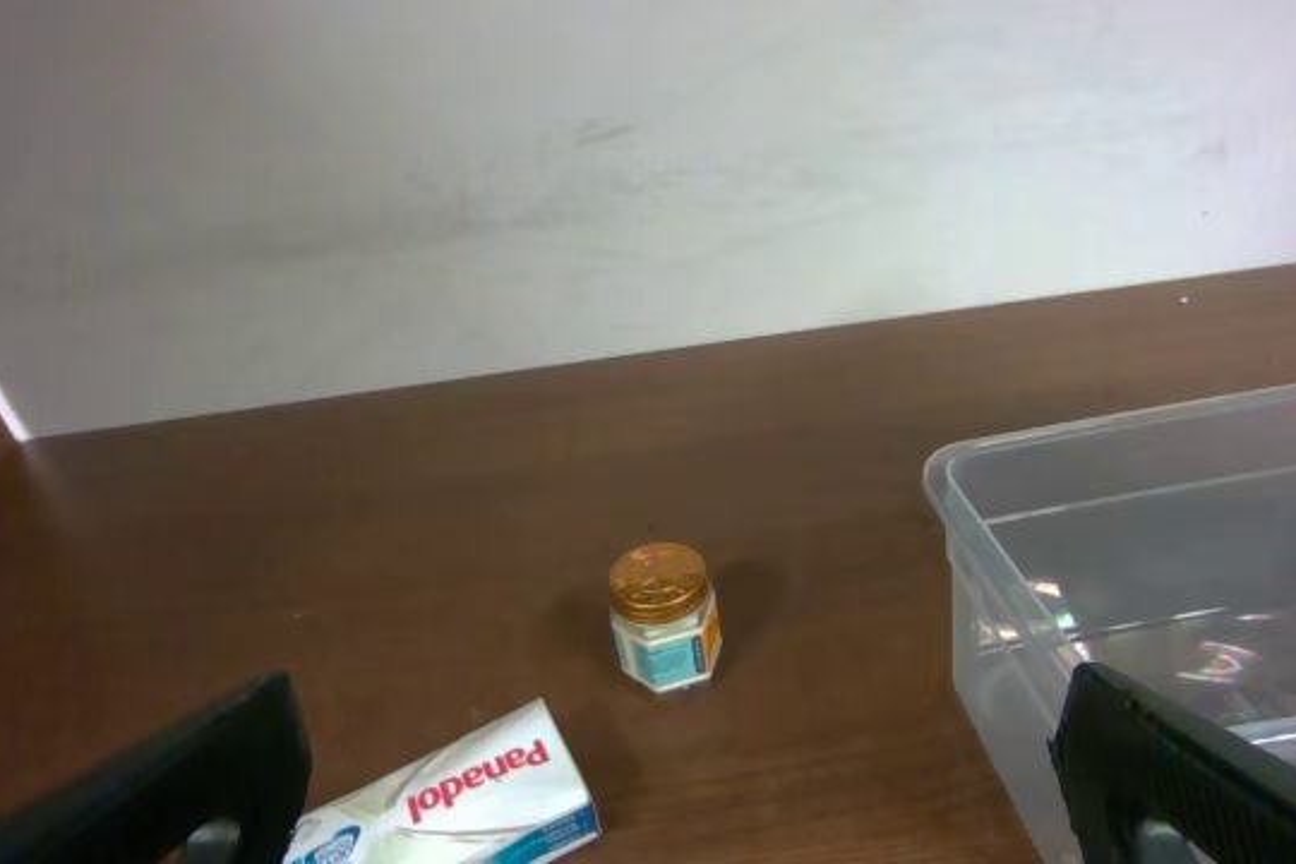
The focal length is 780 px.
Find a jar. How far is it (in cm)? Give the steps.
Position in the image: (668, 637)
Endpoints: (651, 543), (676, 690)
Span in pixels = sqrt((676 - 651)^2 + (690 - 543)^2) = 149 px
Real span ≈ 6.1 cm
Depth = focal length * real span / span in pixels = 780 * 6.1 / 149 = 31.9 cm
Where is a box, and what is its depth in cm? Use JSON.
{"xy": [486, 802], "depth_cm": 25.9}
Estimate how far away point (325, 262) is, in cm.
60.2
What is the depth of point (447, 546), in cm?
44.2
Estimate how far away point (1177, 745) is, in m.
0.07
